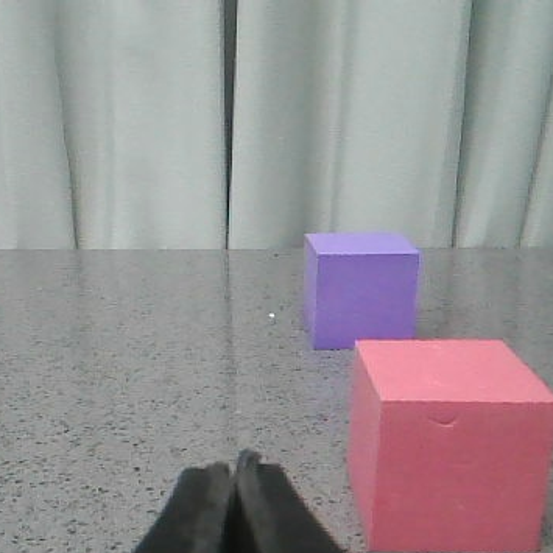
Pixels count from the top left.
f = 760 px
Q1. Is the pinkish-red cube at x=452, y=416 too wide for the fingers, given they open to 7 in? Return a boolean.
A1. False

Q2. Would getting the purple cube at x=362, y=276 to the pinkish-red cube at x=452, y=416 involve moving it closer to the camera or farther from the camera?
A2. Closer.

Q3. In the photo, compared with the purple cube at x=362, y=276, is the pinkish-red cube at x=452, y=416 down or up?
A3. Down.

Q4. Holding the camera still, in which sideways direction must the pinkish-red cube at x=452, y=416 be moved to be centred in the image?
A4. Left.

